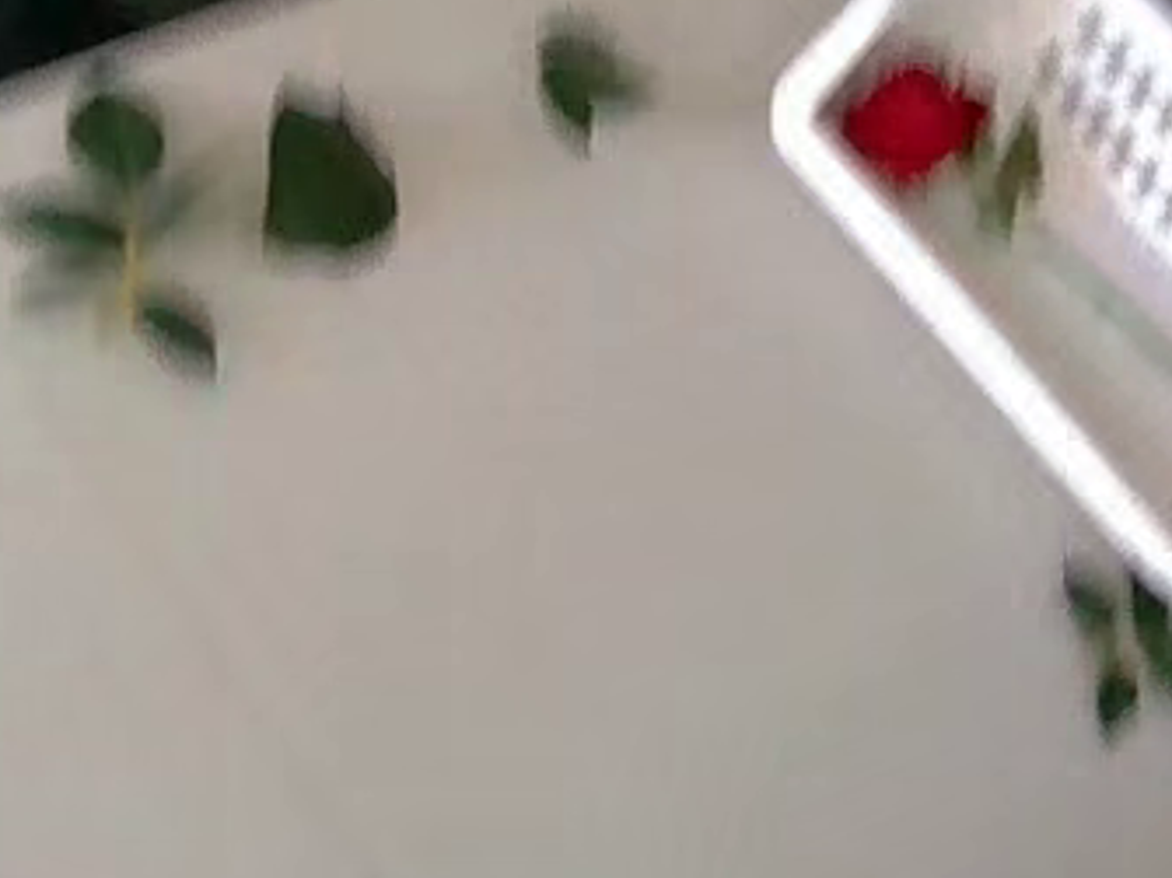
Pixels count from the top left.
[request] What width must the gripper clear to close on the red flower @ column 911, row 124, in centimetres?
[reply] Side to side, the width of the red flower @ column 911, row 124 is about 7 centimetres.
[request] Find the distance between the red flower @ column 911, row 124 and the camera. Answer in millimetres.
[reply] The red flower @ column 911, row 124 is at a depth of 795 millimetres.
